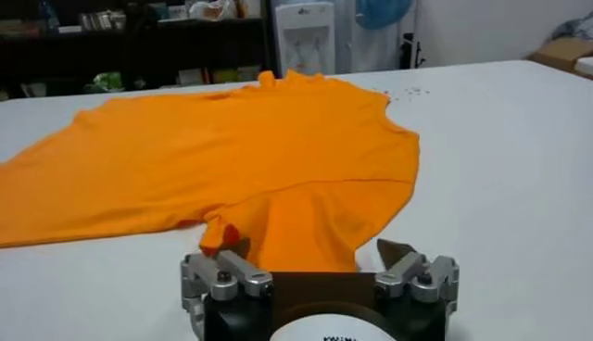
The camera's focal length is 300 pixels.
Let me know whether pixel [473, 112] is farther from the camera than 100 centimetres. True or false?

false

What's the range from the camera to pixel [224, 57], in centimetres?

Looks like 192.3 centimetres.

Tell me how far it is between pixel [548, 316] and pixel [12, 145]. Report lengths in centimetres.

Approximately 67.6 centimetres.

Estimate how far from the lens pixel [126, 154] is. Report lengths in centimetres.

About 40.4 centimetres.

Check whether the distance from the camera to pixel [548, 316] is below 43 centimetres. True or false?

true

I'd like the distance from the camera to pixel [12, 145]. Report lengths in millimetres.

Maybe 471 millimetres.

